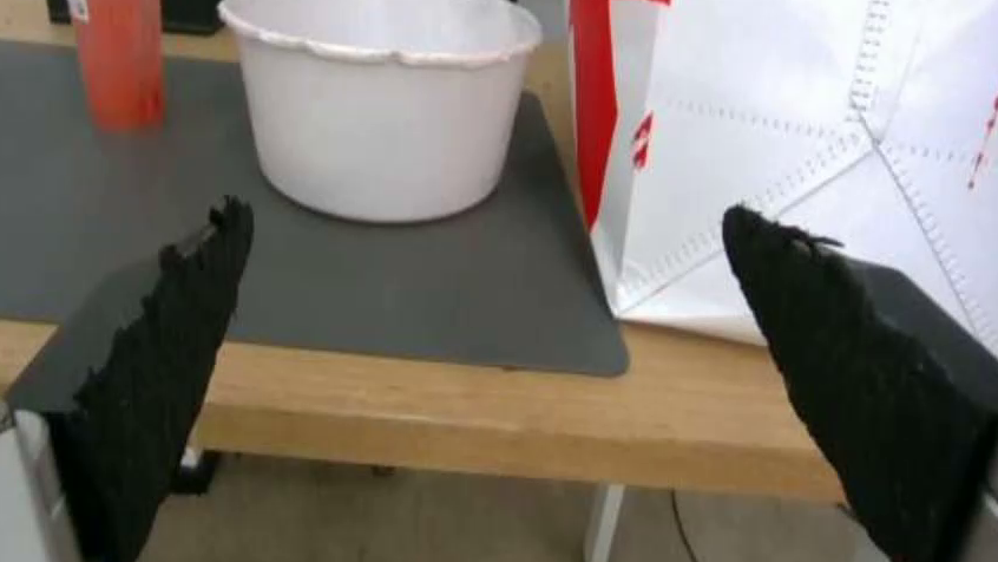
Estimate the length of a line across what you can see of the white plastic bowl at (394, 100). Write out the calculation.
Actual size ≈ 18.5 cm
Endpoints: (244, 84), (515, 114)
Size in pixels = √((515 − 244)² + (114 − 84)²) = 273 px
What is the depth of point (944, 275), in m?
0.31
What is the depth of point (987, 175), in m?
0.30
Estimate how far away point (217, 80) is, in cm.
58.7
